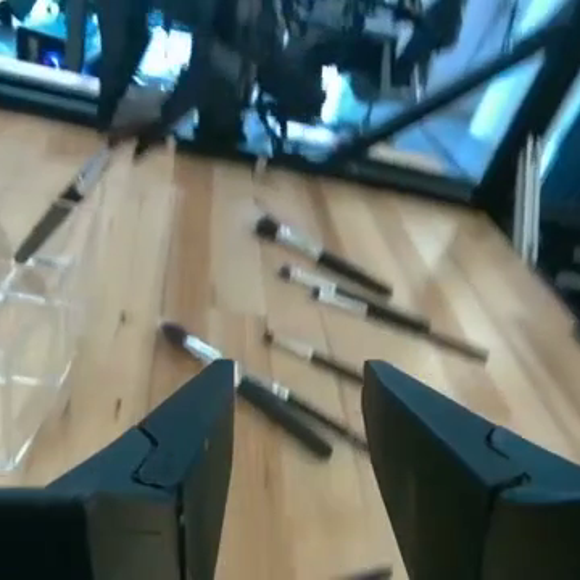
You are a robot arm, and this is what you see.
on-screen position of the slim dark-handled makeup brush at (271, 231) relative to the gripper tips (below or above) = above
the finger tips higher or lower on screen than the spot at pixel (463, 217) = lower
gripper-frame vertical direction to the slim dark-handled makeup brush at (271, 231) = down
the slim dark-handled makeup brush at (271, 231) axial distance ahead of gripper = 15 in
